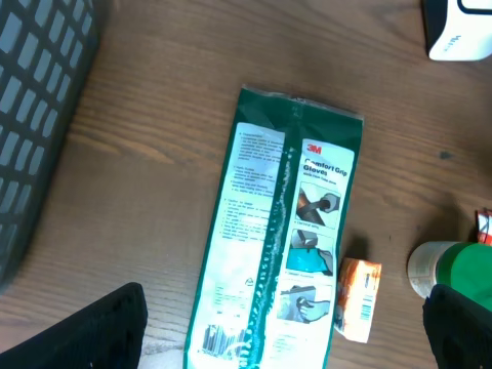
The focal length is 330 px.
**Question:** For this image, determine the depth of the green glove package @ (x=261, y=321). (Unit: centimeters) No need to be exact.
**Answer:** 31 cm

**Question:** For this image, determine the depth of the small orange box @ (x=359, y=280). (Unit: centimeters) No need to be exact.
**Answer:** 32 cm

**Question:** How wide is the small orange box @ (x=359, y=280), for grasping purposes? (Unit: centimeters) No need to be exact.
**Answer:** 3 cm

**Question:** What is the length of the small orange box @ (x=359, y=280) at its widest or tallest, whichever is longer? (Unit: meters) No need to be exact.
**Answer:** 0.08 m

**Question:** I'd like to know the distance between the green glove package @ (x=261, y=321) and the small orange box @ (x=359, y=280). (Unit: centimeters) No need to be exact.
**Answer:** 10 cm

